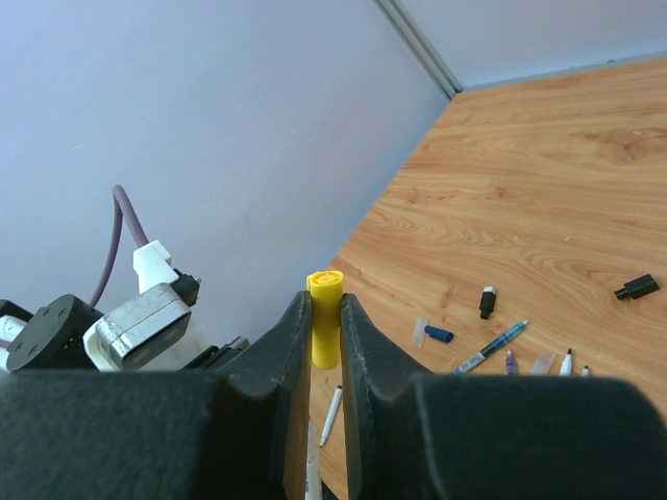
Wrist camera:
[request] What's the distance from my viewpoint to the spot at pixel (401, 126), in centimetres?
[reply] The camera is 89.9 cm from the spot at pixel (401, 126).
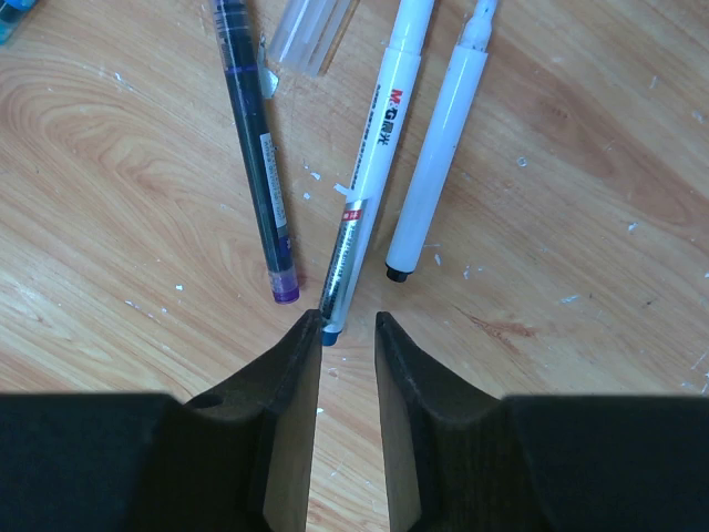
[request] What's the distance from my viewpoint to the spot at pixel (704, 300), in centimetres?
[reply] The camera is 13.7 cm from the spot at pixel (704, 300).
